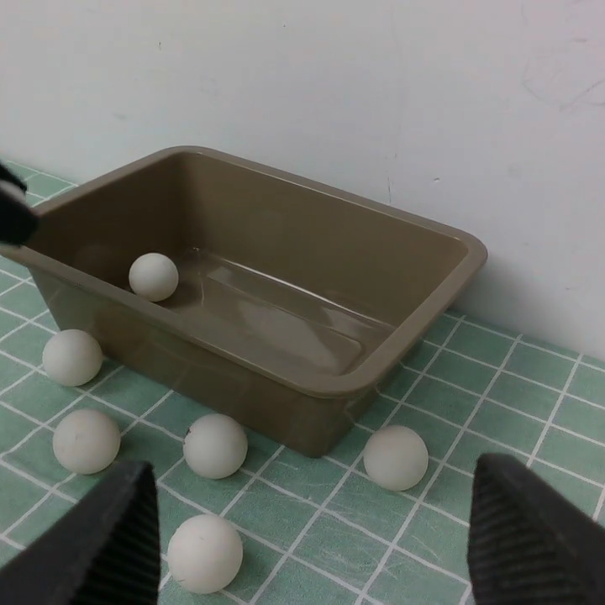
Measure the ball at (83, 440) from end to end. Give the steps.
True size ≈ 4.1 cm
Edge pixels: (56, 427), (115, 456)
Apparent size = √((115 - 56)² + (456 - 427)²) = 66 px
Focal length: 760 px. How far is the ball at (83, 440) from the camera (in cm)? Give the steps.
Depth = focal length × true size / apparent size = 760 × 4.1 / 66 = 47.2 cm
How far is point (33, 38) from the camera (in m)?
0.788
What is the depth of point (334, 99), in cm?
64.5
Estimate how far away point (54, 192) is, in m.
0.839
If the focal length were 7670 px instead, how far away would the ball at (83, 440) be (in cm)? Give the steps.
Depth = focal length × true size / apparent size = 7670 × 4.1 / 66 = 476.5 cm
